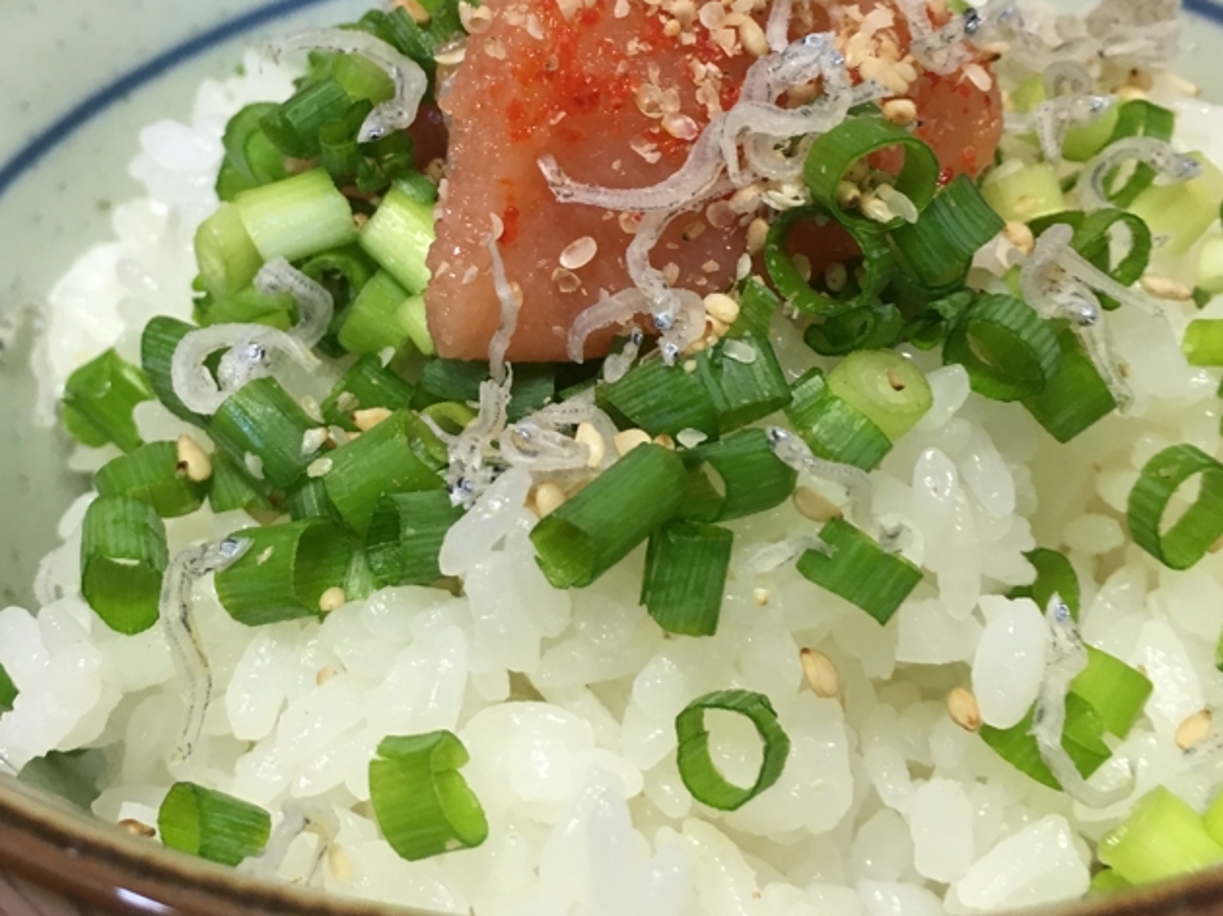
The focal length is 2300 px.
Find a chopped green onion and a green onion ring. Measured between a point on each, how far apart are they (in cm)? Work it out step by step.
Chopped green onion: pixel (609, 516), depth: about 14.7 cm
Green onion ring: pixel (704, 763), depth: about 14.5 cm
Gap across the image: about 1.7 cm
Depth gap = 14.7 - 14.5 = 0.2 cm
Straight-line distance = sqrt(gap across the image^2 + depth gap^2) = sqrt(1.7^2 + 0.2^2) = 1.7 cm
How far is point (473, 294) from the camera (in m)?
0.16
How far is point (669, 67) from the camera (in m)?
0.16
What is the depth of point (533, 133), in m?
0.16
